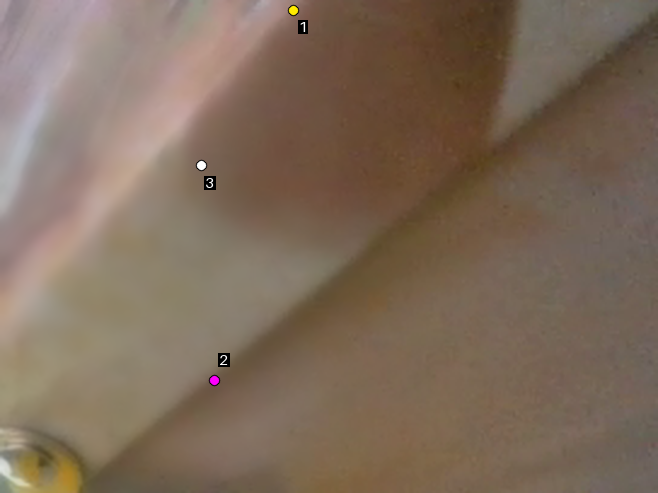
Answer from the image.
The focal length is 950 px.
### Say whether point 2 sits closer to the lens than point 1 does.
no

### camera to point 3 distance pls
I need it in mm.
57 mm

